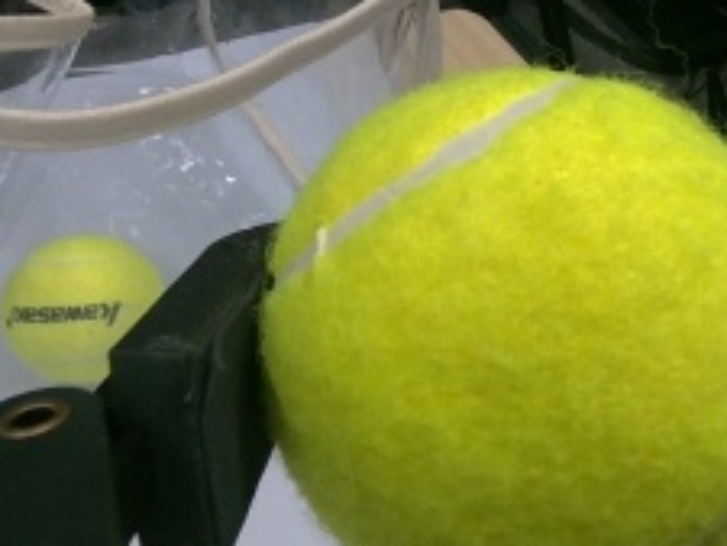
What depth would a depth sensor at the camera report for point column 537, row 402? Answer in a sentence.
The image puts point column 537, row 402 at a depth of 6.5 centimeters.
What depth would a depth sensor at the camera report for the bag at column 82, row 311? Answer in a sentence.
The image puts the bag at column 82, row 311 at a depth of 31.1 centimeters.
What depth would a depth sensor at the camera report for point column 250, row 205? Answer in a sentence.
The image puts point column 250, row 205 at a depth of 42.4 centimeters.
